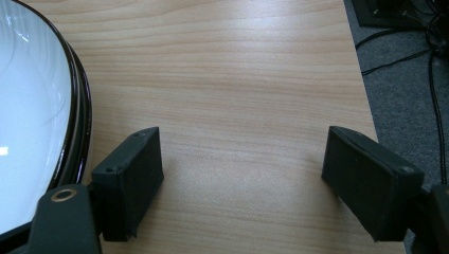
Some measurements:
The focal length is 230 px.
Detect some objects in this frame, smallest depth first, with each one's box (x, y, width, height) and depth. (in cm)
- white plate: [0, 0, 72, 234], 11.9 cm
- black cable: [428, 50, 19, 134], 92.5 cm
- black cable: [425, 14, 16, 34], 112.3 cm
- black metal base: [353, 0, 71, 29], 115.2 cm
- black cable: [355, 28, 70, 22], 115.4 cm

